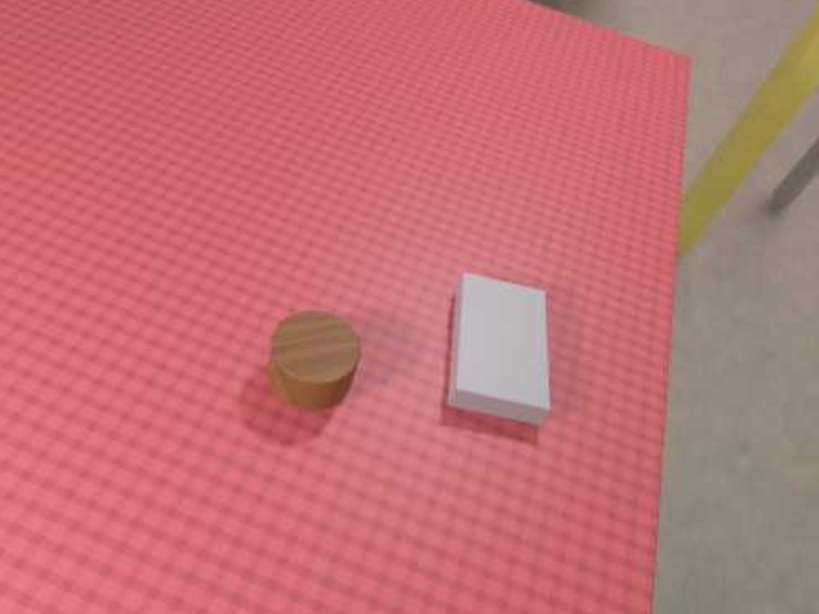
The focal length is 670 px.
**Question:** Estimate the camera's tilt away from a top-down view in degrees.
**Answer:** 42°

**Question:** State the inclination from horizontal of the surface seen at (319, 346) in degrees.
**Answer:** 0°

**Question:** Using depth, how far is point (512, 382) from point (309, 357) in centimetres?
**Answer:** 15.3 centimetres

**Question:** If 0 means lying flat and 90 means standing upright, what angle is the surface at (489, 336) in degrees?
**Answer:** 0°

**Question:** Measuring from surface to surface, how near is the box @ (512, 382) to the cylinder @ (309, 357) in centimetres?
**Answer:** 7.3 centimetres

